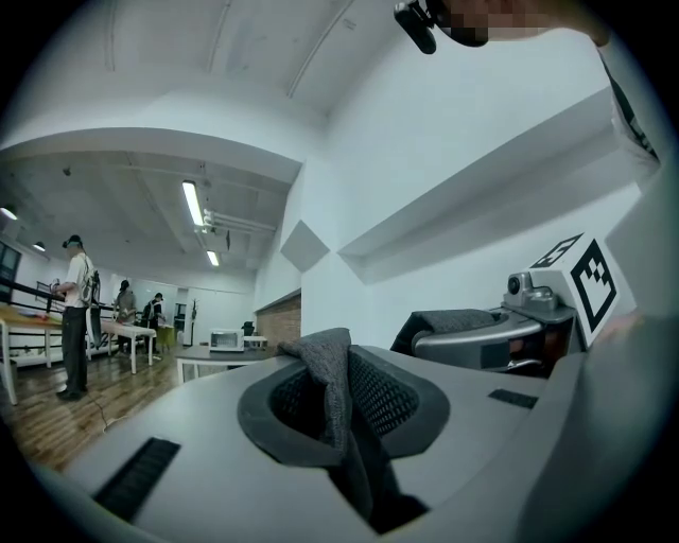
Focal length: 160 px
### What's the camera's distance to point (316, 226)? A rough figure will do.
Its depth is about 74 centimetres.

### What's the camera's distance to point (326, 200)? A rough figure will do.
Its depth is about 83 centimetres.

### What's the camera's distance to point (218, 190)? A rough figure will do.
Its depth is about 230 centimetres.

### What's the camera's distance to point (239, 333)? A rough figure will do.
Its depth is about 175 centimetres.

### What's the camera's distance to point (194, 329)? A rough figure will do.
Its depth is about 420 centimetres.

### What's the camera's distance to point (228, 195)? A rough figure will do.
Its depth is about 247 centimetres.

